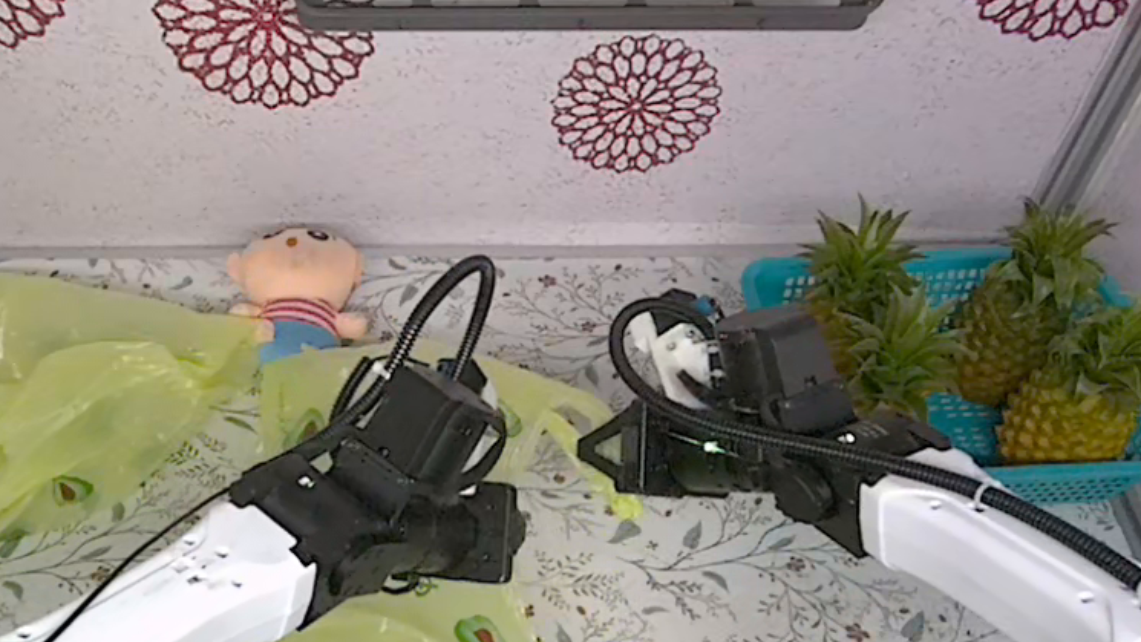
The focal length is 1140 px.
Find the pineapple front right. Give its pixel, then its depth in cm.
(1085, 405), 95.2 cm
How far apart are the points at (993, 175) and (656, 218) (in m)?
0.36
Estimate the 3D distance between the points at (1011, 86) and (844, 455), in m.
0.68
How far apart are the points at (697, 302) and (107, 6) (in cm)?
61.3
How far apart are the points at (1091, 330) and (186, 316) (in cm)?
77.2
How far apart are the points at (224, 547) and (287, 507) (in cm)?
4.7
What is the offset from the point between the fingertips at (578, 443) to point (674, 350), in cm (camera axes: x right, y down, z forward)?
6.3, -7.1, -5.9
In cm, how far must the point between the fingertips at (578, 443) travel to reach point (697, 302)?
14.5
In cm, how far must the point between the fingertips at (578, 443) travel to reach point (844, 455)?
26.6
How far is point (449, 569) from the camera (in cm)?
73.9
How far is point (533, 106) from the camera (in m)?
1.15
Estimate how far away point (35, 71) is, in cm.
110.3
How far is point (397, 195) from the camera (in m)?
1.24
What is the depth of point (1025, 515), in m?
0.57
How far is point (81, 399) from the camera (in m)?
0.96
